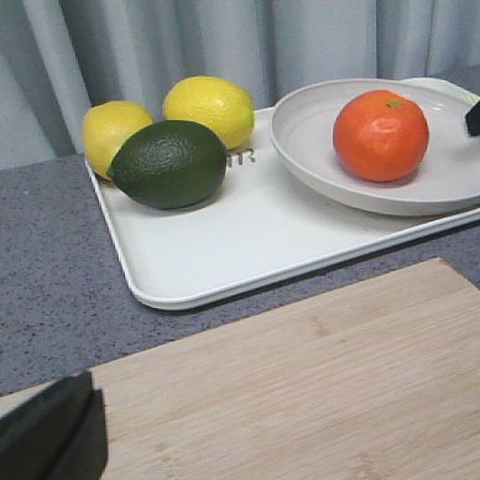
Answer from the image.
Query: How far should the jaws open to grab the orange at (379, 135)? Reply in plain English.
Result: The breadth of the orange at (379, 135) is about 2.8 in.
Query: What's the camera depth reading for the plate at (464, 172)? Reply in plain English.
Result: The plate at (464, 172) appears at a camera distance of 19.4 in.
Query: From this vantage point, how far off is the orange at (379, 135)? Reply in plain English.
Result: Measured from the camera, the orange at (379, 135) is 17.3 in away.
